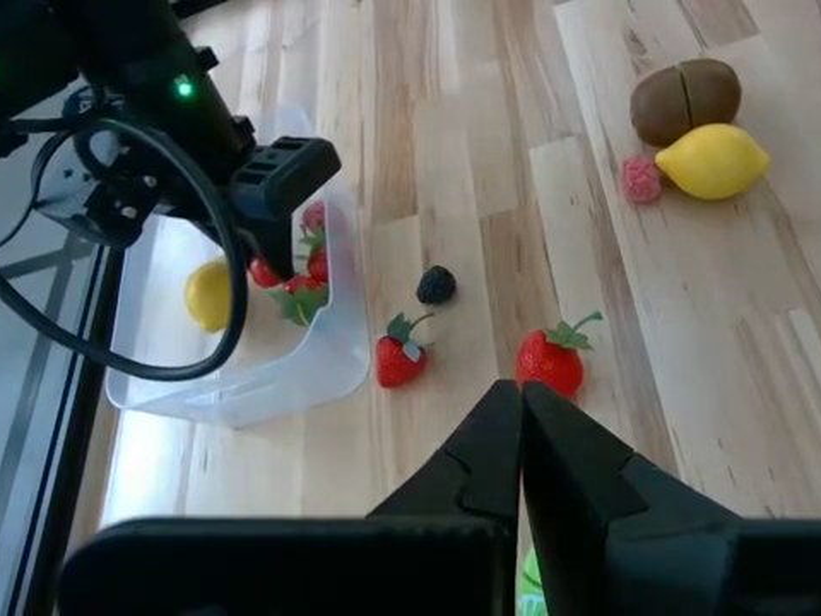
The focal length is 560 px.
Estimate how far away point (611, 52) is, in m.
0.41
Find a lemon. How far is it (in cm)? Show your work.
Location: (715, 161)
Edges: (689, 133), (741, 192)
Apparent size = sqrt((741 - 689)^2 + (192 - 133)^2) = 79 px
Actual size: about 4.5 cm
Depth = focal length * actual size / apparent size = 560 * 4.5 / 79 = 31.9 cm
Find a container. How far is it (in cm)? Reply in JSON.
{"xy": [296, 367], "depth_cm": 32.1}
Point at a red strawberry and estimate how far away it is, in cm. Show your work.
Location: (548, 361)
Edges: (527, 338), (579, 354)
Apparent size = sqrt((579 - 527)^2 + (354 - 338)^2) = 54 px
Actual size: about 2.9 cm
Depth = focal length * actual size / apparent size = 560 * 2.9 / 54 = 30.1 cm
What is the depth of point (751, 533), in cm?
3.6
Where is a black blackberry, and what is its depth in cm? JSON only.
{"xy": [437, 284], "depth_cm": 35.0}
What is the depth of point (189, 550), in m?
0.03
